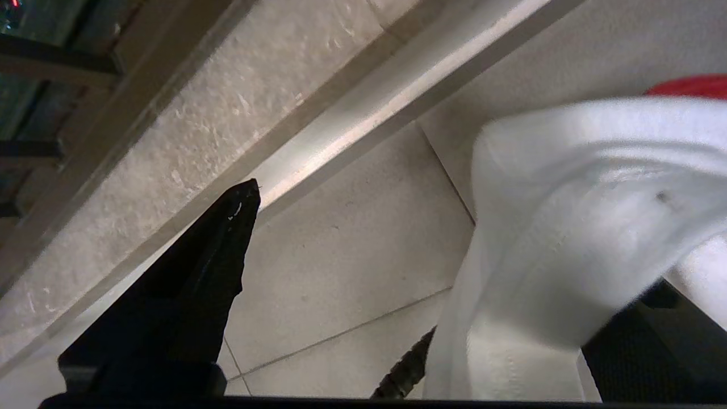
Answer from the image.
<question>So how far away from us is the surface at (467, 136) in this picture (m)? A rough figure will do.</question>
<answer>0.51 m.</answer>
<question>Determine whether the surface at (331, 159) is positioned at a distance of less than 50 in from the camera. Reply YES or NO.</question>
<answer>YES</answer>
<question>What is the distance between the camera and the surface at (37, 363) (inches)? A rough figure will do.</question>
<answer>37 in.</answer>
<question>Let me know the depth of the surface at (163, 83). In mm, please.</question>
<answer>Its depth is about 328 mm.</answer>
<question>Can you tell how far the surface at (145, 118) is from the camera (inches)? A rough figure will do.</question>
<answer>Roughly 14 in.</answer>
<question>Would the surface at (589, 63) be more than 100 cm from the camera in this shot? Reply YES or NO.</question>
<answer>NO</answer>
